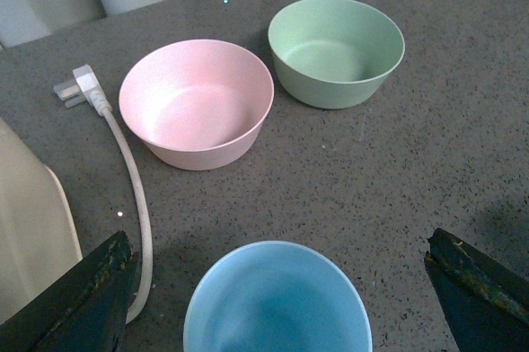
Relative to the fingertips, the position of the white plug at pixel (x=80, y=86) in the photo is higher.
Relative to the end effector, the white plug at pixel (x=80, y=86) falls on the left.
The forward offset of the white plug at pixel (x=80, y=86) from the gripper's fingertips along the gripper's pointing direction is 0.22 metres.
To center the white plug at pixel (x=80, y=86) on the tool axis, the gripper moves 0.15 metres left and 0.03 metres down.
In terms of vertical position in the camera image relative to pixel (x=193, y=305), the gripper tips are further up.
